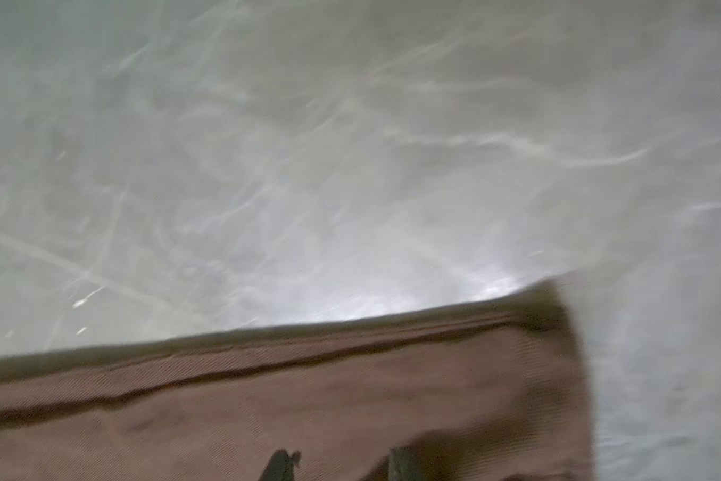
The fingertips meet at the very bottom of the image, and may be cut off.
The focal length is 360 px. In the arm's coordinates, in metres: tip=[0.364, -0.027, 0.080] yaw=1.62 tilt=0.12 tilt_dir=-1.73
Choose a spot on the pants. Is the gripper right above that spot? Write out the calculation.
Pants: pixel (143, 443)
Going straight down, the gripper lands at: (347, 315)
Error right in the image ~ -0.115 m
Error up in the image ~ -0.088 m
Image right, in the arm's axes = (cos(yaw), sin(yaw)) = (cos(1.62), sin(1.62)) = (-0.049, 0.999)
Image up, in the arm's axes = (-sin(yaw), cos(yaw)) = (-0.999, -0.049)
Move = error right * image right + error up * image up = -0.115 * (-0.049, 0.999) + (-0.088) * (-0.999, -0.049) = (0.094, -0.111) m
Goal = tip + move = (0.364, -0.027) + (0.094, -0.111) = (0.458, -0.138) m
Length of the move = sqrt(0.094**2 + (-0.111)**2) = 0.145 m
Lined up (within 0.02 m)? 0.145 >= 0.02, so no
